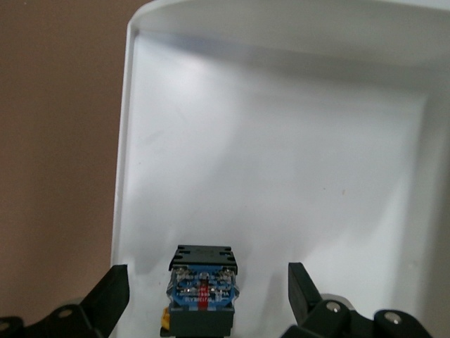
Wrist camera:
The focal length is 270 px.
Work out how much the end effector should move sideways and vertically to point at the smooth white drawer at (281, 177).
Answer: Right by 4.4cm; up by 5.5cm
What's the spacing between the jaw tips and the blue-based button at (202, 291)?
Answer: Around 2.8cm
